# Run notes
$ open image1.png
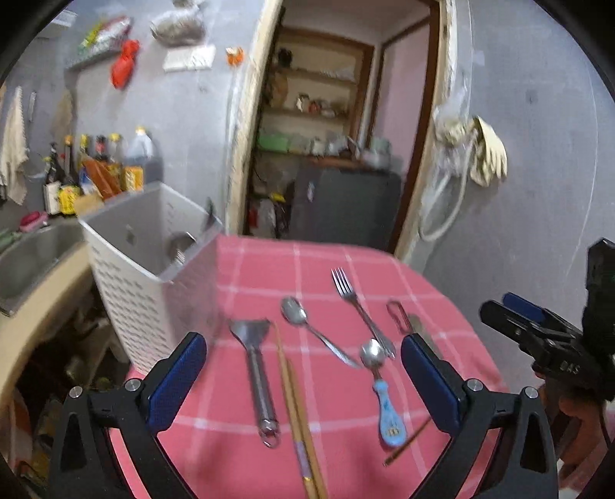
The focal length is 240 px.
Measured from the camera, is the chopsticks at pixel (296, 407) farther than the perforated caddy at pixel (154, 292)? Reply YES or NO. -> YES
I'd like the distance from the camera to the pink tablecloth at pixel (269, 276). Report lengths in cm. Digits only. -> 38.5
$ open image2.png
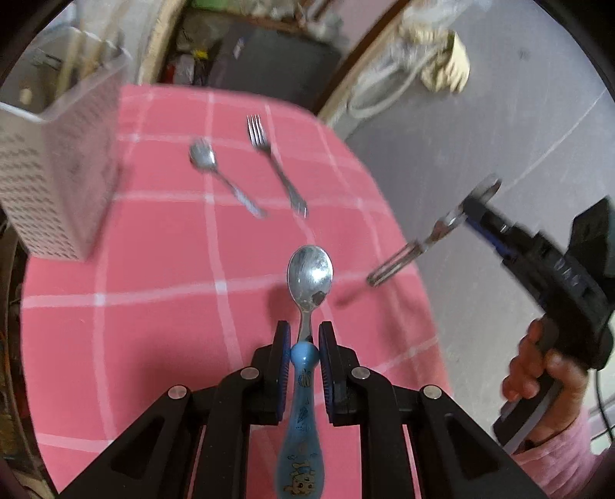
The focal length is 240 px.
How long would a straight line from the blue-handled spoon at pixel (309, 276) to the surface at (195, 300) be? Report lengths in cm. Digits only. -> 9.3
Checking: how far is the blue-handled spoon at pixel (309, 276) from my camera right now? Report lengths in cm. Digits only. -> 13.8
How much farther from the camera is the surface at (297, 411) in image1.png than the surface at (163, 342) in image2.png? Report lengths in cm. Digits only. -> 5.2
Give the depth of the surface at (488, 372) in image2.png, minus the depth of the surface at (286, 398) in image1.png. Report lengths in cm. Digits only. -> 30.8
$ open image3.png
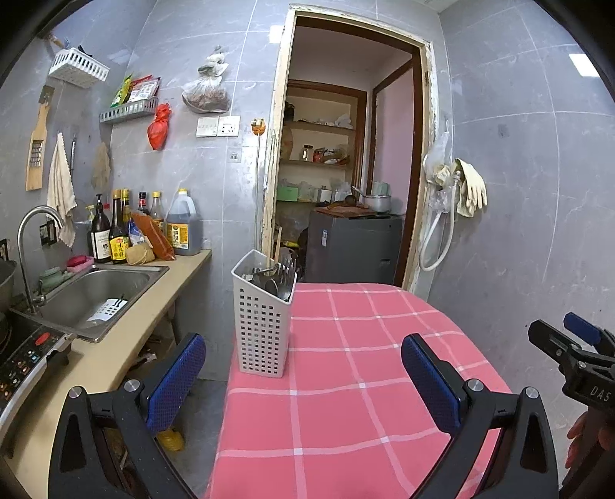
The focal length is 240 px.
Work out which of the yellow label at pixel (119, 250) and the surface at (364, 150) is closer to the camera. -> yellow label at pixel (119, 250)
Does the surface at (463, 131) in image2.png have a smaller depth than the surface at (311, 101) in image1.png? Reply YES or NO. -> YES
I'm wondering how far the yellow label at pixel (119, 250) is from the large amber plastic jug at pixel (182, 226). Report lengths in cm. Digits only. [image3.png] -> 26.1
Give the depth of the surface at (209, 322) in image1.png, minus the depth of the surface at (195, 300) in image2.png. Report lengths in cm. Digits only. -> 7.0
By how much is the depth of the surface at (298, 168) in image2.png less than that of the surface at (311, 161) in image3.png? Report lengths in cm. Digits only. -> 174.4
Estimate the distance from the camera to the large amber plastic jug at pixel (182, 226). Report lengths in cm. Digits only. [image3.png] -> 77.6
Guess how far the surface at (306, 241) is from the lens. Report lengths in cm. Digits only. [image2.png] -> 25.5
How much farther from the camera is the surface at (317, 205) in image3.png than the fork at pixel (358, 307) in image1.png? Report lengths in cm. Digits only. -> 176.5
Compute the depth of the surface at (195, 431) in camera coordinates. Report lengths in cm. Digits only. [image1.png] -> 15.2
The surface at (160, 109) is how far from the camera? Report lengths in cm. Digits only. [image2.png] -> 23.4
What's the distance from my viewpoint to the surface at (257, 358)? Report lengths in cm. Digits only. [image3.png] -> 32.6
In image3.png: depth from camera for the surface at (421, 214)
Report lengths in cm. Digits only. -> 101.1
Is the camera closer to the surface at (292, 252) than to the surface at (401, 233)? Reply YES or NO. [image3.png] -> NO
